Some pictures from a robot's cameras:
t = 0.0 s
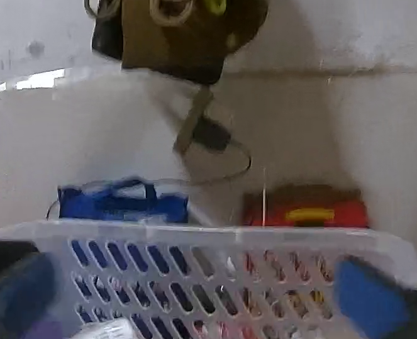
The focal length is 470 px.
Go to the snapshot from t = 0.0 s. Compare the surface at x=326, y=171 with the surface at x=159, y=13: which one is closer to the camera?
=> the surface at x=159, y=13
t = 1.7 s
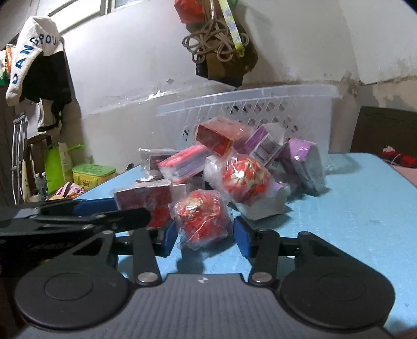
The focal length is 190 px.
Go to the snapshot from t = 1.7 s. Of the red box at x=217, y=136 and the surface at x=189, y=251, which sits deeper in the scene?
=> the red box at x=217, y=136
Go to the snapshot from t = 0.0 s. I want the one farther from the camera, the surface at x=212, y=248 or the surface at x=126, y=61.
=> the surface at x=126, y=61
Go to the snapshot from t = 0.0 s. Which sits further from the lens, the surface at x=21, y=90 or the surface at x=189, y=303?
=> the surface at x=21, y=90
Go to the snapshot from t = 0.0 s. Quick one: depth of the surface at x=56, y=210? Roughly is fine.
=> 939 millimetres
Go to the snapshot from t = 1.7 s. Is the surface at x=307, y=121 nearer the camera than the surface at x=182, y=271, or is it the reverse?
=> the surface at x=182, y=271
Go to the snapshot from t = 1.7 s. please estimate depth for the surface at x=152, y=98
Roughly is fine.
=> 988 millimetres
